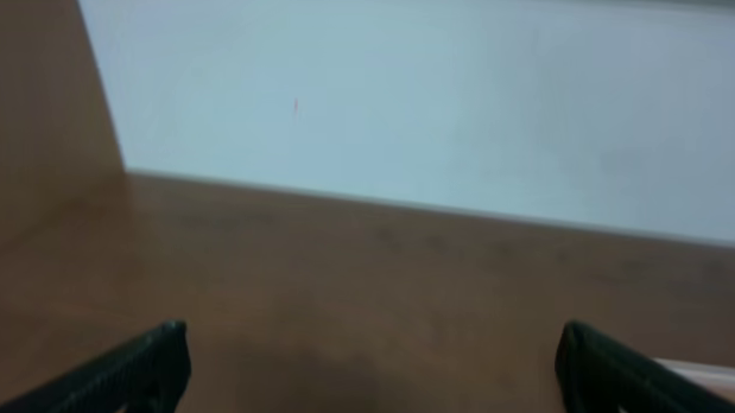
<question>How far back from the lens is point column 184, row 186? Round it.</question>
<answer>73 centimetres from the camera.</answer>
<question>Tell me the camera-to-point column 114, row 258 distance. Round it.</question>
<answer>Maybe 54 centimetres.</answer>
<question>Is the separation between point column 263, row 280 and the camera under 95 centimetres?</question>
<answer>Yes.</answer>
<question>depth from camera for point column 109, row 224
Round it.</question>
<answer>That's 61 centimetres.</answer>
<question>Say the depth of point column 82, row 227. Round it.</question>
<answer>Close to 60 centimetres.</answer>
